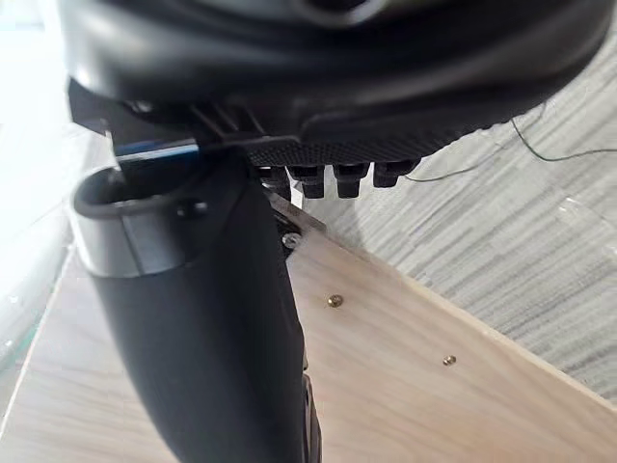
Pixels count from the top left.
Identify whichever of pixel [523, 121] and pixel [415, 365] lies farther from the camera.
pixel [523, 121]
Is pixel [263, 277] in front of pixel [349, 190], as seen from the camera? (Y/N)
Y
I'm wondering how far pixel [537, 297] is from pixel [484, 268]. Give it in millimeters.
around 174 millimetres
